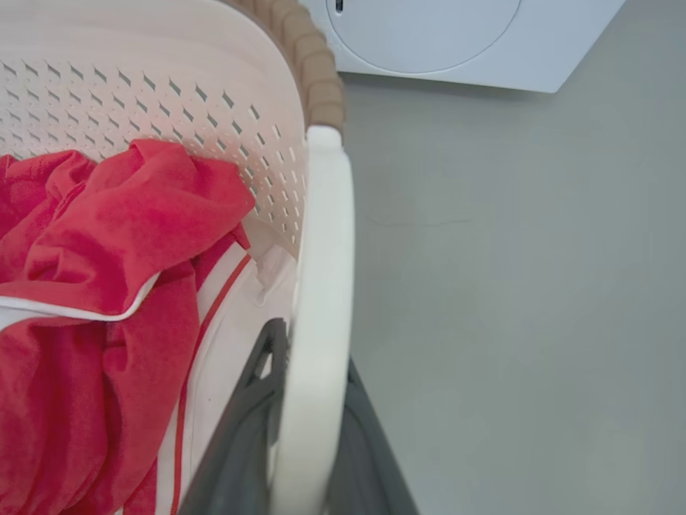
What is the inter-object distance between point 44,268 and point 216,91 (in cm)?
9.9

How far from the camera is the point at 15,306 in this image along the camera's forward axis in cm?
12.0

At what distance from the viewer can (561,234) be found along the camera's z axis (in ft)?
0.806

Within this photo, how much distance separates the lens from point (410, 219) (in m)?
0.249

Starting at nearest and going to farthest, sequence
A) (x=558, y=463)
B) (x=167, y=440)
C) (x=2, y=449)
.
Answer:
(x=2, y=449) < (x=167, y=440) < (x=558, y=463)

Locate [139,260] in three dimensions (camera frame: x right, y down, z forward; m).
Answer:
(-0.079, 0.001, 0.140)

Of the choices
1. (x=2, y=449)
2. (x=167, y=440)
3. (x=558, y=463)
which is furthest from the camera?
(x=558, y=463)

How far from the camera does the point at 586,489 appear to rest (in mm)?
215

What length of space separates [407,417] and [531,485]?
0.072m

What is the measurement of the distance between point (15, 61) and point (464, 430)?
0.286 meters

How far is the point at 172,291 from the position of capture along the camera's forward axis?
153 mm

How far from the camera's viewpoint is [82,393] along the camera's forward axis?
137mm

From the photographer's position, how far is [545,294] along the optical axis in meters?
0.238

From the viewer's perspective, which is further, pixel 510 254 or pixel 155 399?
pixel 510 254

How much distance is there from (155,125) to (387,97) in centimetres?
16.1

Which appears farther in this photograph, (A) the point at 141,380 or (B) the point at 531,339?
(B) the point at 531,339

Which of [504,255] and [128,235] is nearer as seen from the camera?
[128,235]

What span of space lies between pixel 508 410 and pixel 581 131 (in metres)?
0.178

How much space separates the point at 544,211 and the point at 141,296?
23.1 cm

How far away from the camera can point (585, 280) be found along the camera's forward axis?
23.9cm

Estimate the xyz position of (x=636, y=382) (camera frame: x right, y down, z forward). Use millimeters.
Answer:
(160, 69, 226)

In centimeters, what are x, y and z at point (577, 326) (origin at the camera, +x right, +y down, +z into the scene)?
(13.2, 3.9, 23.4)

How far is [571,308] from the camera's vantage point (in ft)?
0.774
